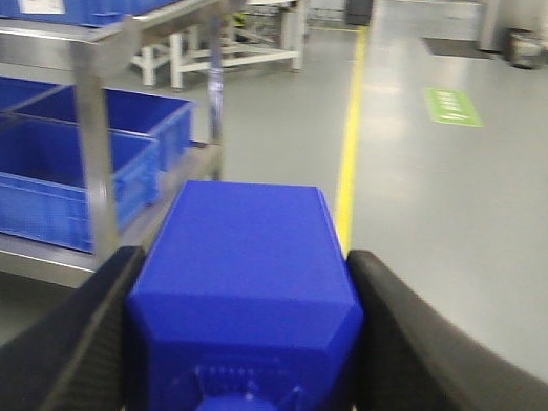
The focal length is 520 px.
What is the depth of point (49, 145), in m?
1.471
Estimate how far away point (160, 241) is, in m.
0.119
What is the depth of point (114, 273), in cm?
10.2
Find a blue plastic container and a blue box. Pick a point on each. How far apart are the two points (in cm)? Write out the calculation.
Blue plastic container: pixel (246, 316), depth ≈ 9.4 cm
Blue box: pixel (15, 184), depth ≈ 116.6 cm
Offset in the image plane ≈ 51.9 cm
Depth offset = 116.6 - 9.4 = 107.2 cm
Distance = sqrt(offset in the image plane^2 + depth offset^2) = sqrt(51.9^2 + 107.2^2) = 119.1 cm
